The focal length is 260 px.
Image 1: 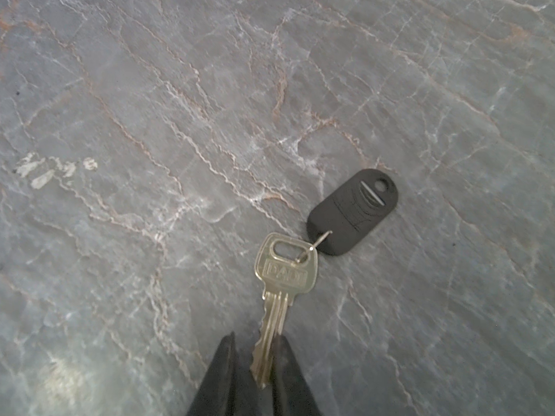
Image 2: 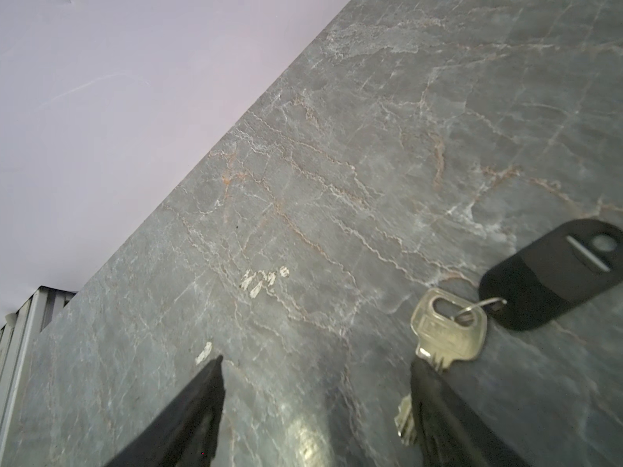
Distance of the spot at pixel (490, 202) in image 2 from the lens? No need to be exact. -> 4 inches.
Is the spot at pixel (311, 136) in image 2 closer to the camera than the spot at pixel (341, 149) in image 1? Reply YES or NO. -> NO.
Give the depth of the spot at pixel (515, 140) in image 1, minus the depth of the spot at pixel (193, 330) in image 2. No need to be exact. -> -1 inch.
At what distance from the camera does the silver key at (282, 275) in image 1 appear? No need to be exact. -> 4 inches.
